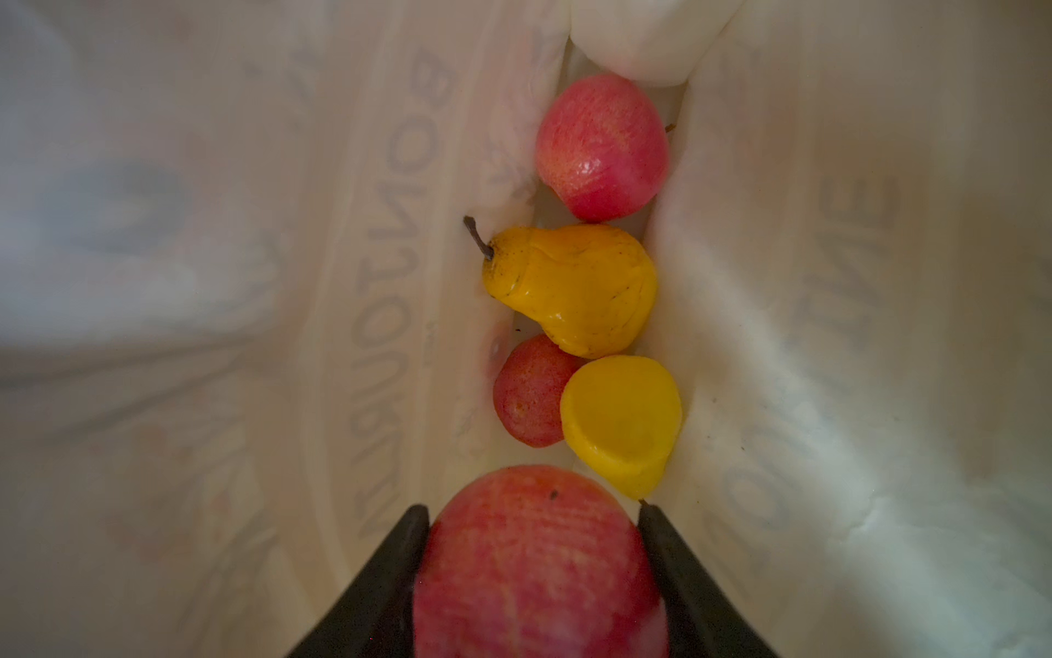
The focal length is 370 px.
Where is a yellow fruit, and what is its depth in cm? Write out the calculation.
Position in the image: (619, 407)
Opposite edges: (587, 463), (664, 369)
Apparent span = √((664 - 587)² + (463 - 369)²) = 122 px
Actual span ≈ 5.3 cm
Distance = focal length × actual span / apparent span = 370 × 5.3 / 122 = 16.1 cm
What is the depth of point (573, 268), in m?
0.164
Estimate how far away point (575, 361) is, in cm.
19.7
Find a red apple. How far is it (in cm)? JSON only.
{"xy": [535, 579], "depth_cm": 7.0}
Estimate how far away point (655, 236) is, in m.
0.196
